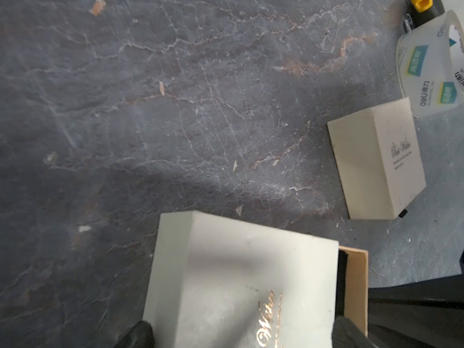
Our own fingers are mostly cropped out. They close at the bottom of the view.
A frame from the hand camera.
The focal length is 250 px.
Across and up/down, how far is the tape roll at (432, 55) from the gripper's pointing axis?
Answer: right 21.1 cm, up 9.0 cm
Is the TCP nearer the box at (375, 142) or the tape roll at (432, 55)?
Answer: box
